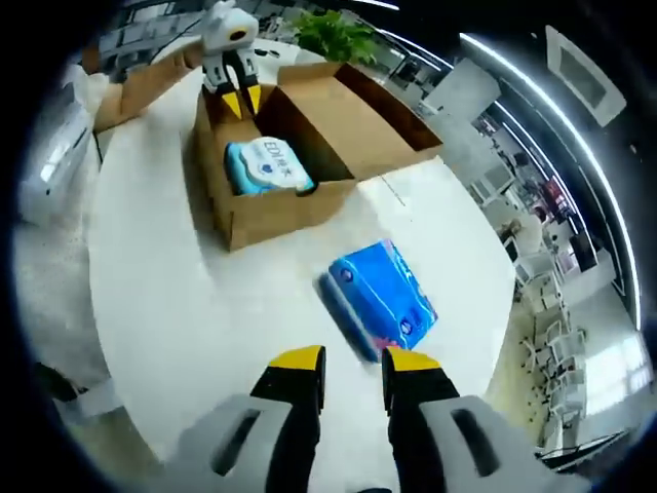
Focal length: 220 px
> For the log: distance between pixel (306, 304) and the box @ (272, 210), in cm?
roughly 11.3 cm
> Point to a darker blue soft pack, then give the depth in cm.
(380, 297), 22.7 cm
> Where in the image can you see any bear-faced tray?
not in this picture
